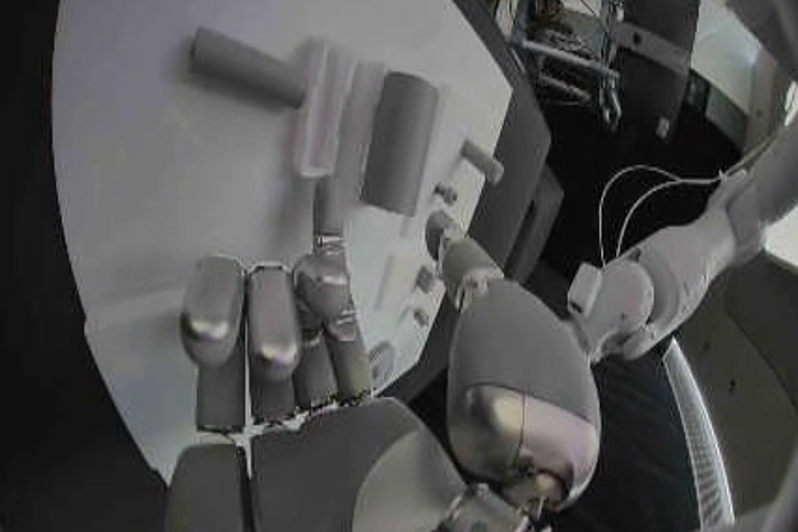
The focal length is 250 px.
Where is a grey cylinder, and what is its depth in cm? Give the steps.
Location: (398, 143)
Opposite edges: (372, 137), (427, 148)
Apparent size = sqrt((427 - 372)^2 + (148 - 137)^2) = 56 px
Actual size ≈ 3.1 cm
Distance from the camera = focal length * actual size / apparent size = 250 * 3.1 / 56 = 13.8 cm
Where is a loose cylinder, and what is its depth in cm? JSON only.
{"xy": [248, 68], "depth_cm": 8.0}
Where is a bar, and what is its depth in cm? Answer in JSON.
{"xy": [315, 109], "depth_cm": 11.3}
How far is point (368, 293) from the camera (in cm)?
21.8
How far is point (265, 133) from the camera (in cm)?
10.8
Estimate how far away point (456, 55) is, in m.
0.171
